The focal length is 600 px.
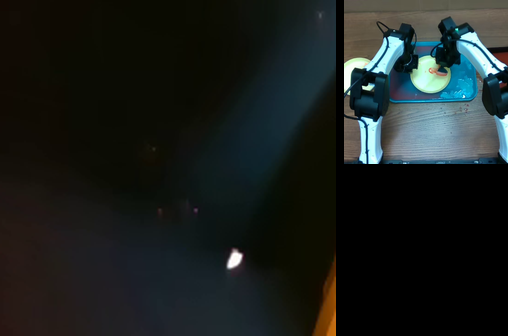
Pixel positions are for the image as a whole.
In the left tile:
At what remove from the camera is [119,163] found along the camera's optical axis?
0.101 m

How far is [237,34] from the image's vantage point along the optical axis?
0.286 ft

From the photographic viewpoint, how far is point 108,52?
0.093 metres

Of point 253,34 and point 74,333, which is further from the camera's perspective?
point 74,333

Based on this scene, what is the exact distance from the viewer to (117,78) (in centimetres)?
9.4

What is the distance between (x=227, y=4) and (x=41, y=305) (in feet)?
0.209

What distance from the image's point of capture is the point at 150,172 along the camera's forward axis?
0.101 m

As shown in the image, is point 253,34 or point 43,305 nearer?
point 253,34

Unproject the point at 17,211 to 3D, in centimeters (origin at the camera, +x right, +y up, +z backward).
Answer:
(-2.4, -0.7, -10.7)

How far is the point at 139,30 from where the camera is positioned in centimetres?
9.0

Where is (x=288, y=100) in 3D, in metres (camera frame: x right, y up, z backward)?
(0.019, 0.010, -0.091)

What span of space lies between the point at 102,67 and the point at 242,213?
3.2cm

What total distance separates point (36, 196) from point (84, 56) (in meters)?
0.026

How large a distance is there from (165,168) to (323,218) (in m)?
0.028

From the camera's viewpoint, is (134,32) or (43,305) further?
(43,305)

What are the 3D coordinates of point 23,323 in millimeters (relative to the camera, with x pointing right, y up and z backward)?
(-25, -28, -117)

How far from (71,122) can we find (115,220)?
1.8 cm

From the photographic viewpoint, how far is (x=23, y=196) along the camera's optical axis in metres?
0.105

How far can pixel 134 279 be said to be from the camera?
0.363ft

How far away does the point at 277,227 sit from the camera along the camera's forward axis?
102mm
